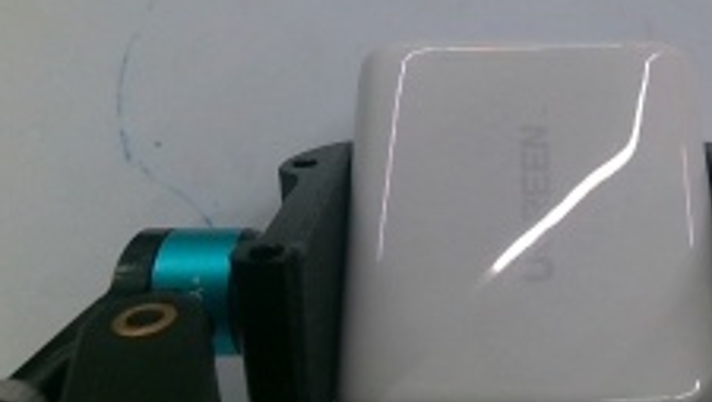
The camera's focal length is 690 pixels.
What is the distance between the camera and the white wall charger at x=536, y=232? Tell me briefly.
0.075 meters or so.

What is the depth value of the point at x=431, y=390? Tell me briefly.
0.072 meters, roughly.

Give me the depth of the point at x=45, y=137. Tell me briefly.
0.134 meters from the camera.

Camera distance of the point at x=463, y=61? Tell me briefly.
Looks like 0.085 meters.

